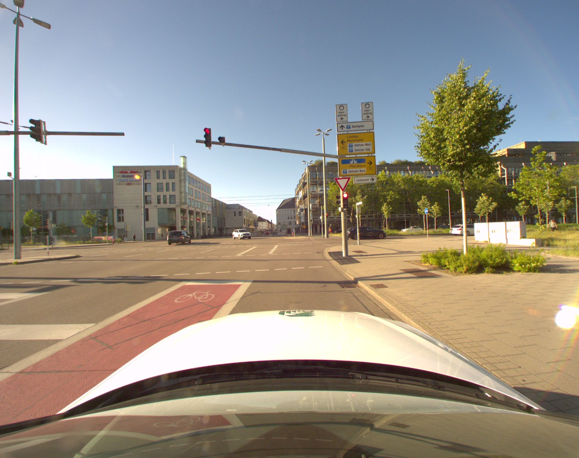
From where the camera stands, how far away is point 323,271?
7871mm

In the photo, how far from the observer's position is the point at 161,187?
201 feet

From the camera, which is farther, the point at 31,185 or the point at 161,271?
the point at 31,185

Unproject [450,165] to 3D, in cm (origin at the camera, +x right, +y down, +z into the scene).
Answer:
(522, -203, 721)

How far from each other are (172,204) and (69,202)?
2733 cm

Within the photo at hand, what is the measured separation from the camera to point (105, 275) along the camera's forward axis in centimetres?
755

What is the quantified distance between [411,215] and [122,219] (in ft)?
281

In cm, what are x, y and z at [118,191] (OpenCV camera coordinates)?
(-4880, -1007, 6034)

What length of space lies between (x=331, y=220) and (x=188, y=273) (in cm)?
6168

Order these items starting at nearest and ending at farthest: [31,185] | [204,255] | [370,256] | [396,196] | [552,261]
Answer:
1. [552,261]
2. [370,256]
3. [204,255]
4. [396,196]
5. [31,185]

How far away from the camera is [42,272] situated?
8.34 m

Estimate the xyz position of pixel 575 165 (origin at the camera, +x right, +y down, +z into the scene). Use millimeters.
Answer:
(77926, -17014, 59939)

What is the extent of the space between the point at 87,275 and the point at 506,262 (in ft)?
44.7

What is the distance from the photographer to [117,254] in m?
15.4

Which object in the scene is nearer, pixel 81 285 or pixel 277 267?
pixel 81 285

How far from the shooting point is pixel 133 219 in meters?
60.5

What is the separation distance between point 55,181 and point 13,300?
267 ft

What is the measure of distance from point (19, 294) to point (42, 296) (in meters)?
0.73

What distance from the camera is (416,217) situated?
6848cm

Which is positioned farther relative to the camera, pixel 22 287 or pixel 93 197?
pixel 93 197

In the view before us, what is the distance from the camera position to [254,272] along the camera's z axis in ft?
25.2

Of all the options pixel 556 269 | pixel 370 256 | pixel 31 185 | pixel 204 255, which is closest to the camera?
pixel 556 269

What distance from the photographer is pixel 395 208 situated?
5557 cm
